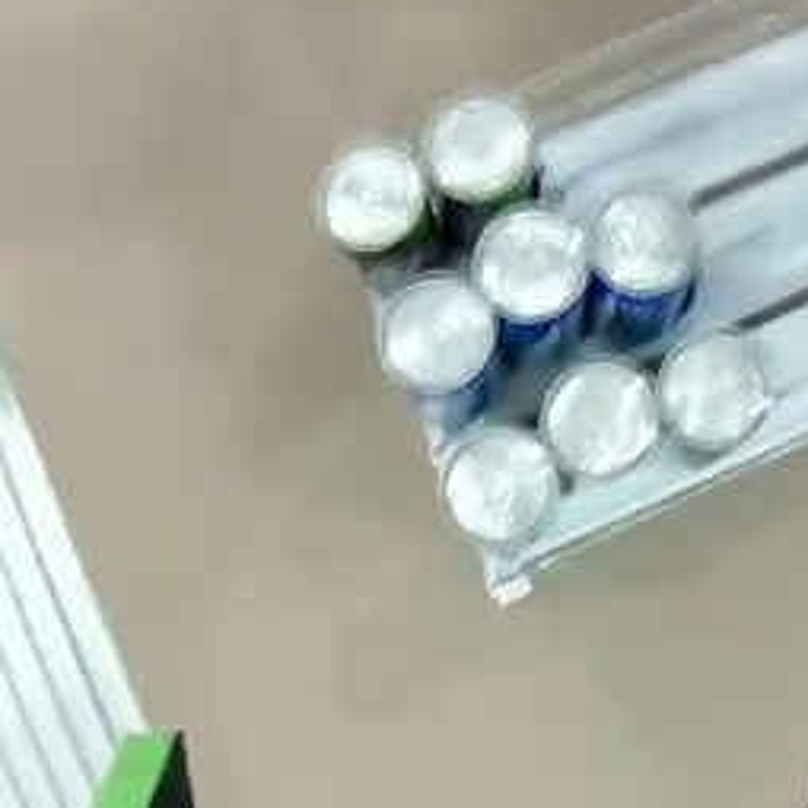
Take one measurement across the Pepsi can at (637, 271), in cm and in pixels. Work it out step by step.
Actual size ~ 4.7 cm
Opposite edges: (591, 270), (696, 274)
Size in pixels = sqrt((696 - 591)**2 + (274 - 270)**2) = 105 px
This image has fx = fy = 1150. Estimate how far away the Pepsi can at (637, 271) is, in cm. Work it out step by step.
Distance from the camera = focal length * actual size / size in pixels = 1150 * 4.7 / 105 = 51.5 cm
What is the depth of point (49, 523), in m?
0.794
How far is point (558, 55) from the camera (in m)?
0.659
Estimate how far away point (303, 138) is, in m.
0.668
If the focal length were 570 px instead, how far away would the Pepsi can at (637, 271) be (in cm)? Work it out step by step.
Distance from the camera = focal length * actual size / size in pixels = 570 * 4.7 / 105 = 25.5 cm
